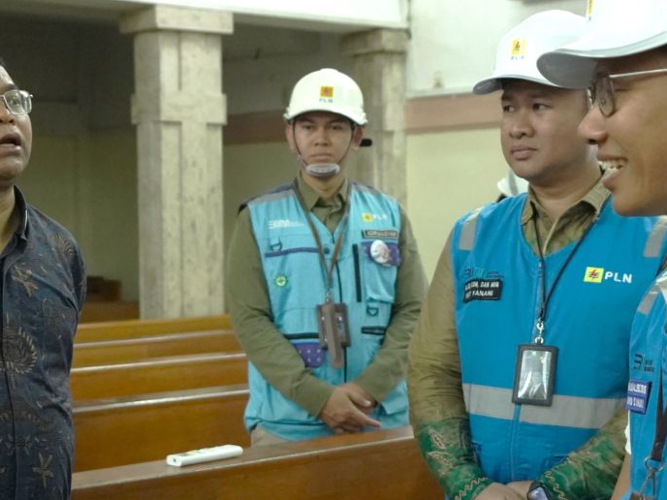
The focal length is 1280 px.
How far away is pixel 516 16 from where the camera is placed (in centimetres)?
888

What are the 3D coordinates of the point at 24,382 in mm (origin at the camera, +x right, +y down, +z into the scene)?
(-526, 225, 2159)

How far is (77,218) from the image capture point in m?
14.1

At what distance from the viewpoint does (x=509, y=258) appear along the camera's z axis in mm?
2323

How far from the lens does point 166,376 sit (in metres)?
5.03

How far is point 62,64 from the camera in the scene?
45.1 ft

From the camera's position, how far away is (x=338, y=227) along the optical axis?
383 centimetres

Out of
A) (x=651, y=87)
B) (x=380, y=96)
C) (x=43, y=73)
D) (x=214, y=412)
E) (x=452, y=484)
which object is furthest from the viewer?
(x=43, y=73)

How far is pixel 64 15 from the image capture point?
9.77 metres

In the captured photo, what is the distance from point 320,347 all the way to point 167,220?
4771 mm

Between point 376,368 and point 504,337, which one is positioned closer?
point 504,337

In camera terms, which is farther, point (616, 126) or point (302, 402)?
point (302, 402)

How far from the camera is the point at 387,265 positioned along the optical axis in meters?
3.83

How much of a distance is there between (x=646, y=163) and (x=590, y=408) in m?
0.86

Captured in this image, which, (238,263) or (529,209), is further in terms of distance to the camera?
(238,263)

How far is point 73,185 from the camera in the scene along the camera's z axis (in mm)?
14129

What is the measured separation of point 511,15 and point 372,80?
3.83 ft

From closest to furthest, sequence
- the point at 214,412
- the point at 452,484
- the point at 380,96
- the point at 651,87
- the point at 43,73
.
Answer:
the point at 651,87
the point at 452,484
the point at 214,412
the point at 380,96
the point at 43,73

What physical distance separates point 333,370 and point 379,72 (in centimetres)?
594

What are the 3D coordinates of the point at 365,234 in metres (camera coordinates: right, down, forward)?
(0.10, -0.05, 3.82)

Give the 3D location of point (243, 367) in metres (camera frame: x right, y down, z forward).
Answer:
(-0.38, 0.49, 5.33)

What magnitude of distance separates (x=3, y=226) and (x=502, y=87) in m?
0.98

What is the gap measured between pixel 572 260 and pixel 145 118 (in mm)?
6340
